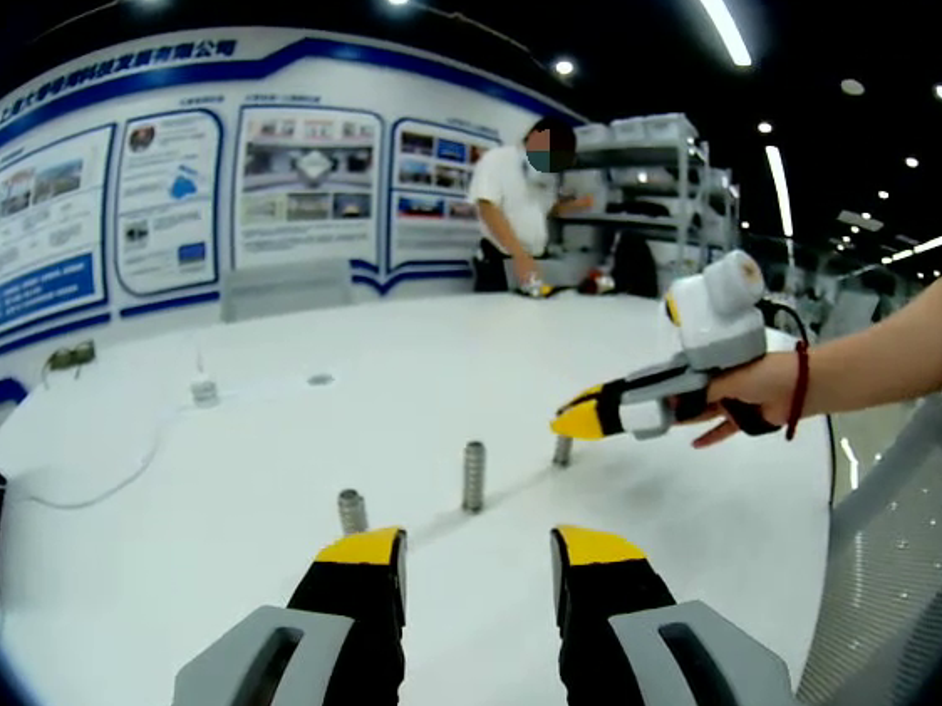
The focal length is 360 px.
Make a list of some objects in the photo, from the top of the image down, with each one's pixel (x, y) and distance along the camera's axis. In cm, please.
- grey mesh chair: [247, 294]; 90.9 cm
- small white device: [203, 386]; 35.0 cm
- metal spring: [475, 453]; 23.4 cm
- metal spring: [562, 455]; 31.1 cm
- metal spring: [352, 515]; 17.6 cm

